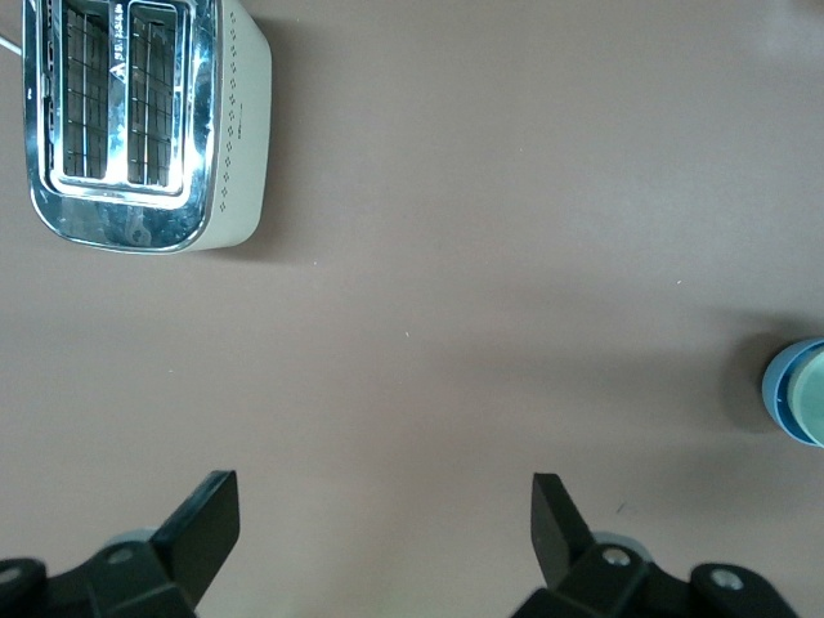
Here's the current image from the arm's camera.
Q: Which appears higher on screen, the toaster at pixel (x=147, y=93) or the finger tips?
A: The toaster at pixel (x=147, y=93).
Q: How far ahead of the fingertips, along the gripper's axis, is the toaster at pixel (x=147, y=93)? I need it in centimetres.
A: 29.0 centimetres.
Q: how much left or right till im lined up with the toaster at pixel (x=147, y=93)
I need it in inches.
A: Left 8.9 inches.
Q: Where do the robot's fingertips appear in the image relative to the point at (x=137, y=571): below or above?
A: Above.
